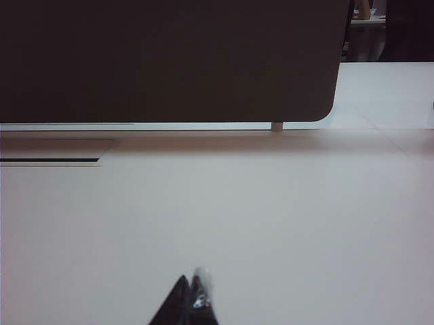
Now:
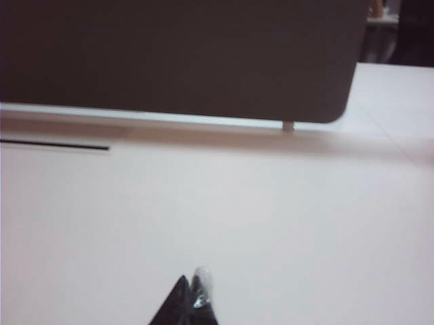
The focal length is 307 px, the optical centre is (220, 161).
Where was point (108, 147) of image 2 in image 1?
[98, 159]
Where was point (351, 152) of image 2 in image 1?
[341, 147]
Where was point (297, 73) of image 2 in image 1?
[281, 73]
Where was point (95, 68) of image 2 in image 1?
[82, 82]
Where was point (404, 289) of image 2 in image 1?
[398, 277]
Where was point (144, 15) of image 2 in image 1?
[126, 27]
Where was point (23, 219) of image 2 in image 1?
[12, 234]
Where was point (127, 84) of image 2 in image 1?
[114, 96]
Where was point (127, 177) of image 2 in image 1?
[117, 186]
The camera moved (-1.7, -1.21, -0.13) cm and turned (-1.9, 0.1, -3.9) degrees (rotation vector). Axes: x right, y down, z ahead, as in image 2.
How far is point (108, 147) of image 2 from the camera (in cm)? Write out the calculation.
In image 1: (98, 159)
Lens distortion: small
Without the rotation = (98, 159) rotated by (1.9, -0.1, 3.9) degrees = (98, 140)
Disparity in x = 98 - 108 = -10 px
Pixels from centre = 98 - 220 = -122 px
Depth = (focal length · move right - pixels from centre · move ahead) / disparity = (307 · (-1.7) - (-122) · (-0.13)) / (-10) = (-521.9 - 15.86) / (-10) = -537.76 / (-10) = 53.8 cm
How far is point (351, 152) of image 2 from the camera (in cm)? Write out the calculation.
In image 1: (341, 147)
Lens distortion: small
Without the rotation = (341, 147) rotated by (1.9, -0.1, 3.9) degrees = (342, 145)
Disparity in x = 342 - 351 = -9 px, too small to triangulate
Depth ≈ 56.9 cm
